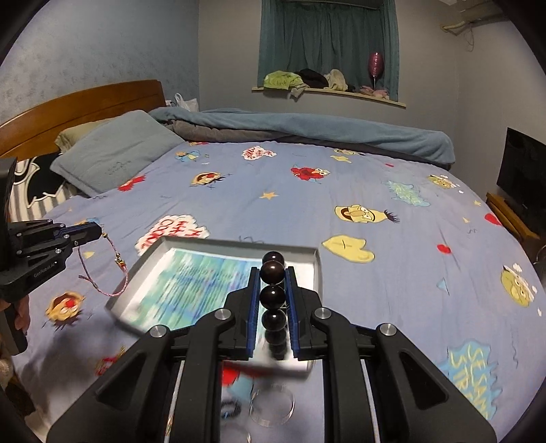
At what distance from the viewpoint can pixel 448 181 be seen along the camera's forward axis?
25.71 inches

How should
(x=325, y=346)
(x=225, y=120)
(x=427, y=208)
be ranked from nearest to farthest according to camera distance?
(x=325, y=346), (x=427, y=208), (x=225, y=120)

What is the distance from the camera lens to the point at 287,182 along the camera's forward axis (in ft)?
2.078

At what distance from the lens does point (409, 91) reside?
1.467 metres

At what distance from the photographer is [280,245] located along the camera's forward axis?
335mm

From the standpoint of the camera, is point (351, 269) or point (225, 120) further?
point (225, 120)

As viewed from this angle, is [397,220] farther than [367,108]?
No

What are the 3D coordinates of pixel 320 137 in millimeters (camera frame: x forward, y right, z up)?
(983, 256, 435)

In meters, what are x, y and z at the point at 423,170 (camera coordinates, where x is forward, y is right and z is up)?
(0.744, 0.695, 0.238)

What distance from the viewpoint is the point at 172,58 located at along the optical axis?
137.8 centimetres

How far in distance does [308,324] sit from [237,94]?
7.929ft

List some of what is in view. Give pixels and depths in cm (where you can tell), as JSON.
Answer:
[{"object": "black bead bracelet", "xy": [273, 296]}, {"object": "cord bracelet", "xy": [116, 266]}, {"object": "white box", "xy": [317, 259], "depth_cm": 31.0}]

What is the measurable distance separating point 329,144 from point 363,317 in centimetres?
92.7

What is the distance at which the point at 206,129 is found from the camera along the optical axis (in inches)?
42.65

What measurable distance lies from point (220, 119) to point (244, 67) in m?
1.271

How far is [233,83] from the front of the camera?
190.3 cm

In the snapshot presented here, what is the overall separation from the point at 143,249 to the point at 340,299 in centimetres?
38.2

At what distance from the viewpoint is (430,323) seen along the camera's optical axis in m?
0.211
